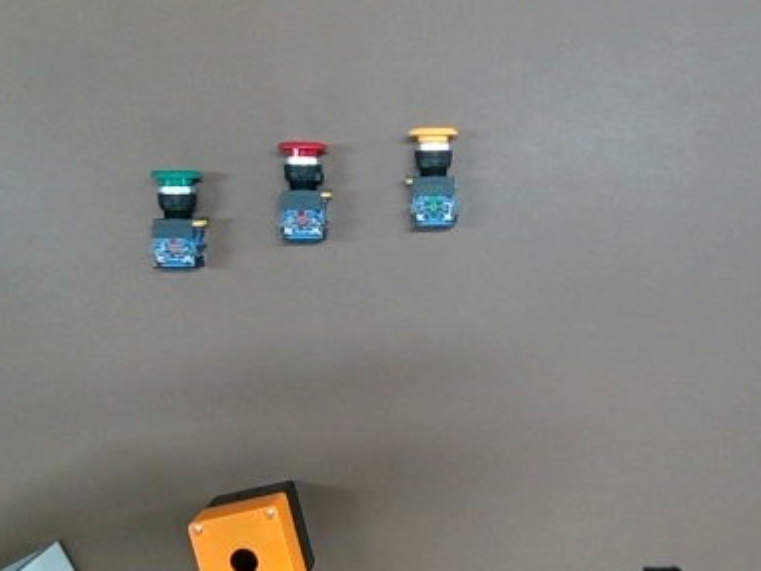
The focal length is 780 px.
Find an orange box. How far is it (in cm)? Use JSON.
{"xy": [249, 537], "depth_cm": 59.8}
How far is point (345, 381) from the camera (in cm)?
65.0
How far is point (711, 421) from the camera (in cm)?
65.2
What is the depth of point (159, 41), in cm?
62.2
